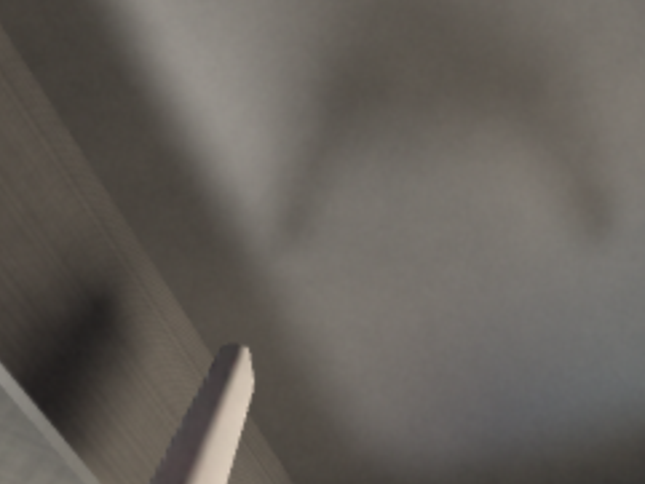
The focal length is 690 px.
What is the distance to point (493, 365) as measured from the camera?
0.168m

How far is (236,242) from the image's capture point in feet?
0.517

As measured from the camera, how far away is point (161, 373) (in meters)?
0.154

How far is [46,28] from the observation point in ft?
0.451

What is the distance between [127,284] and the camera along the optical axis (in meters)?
0.152

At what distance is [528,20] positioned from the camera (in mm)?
124

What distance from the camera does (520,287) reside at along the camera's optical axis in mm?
155

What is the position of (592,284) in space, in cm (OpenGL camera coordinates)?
(6.3, -1.0, -15.2)

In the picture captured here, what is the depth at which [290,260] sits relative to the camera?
0.521 ft

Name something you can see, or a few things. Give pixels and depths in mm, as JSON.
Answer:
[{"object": "bin", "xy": [515, 137], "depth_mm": 136}]
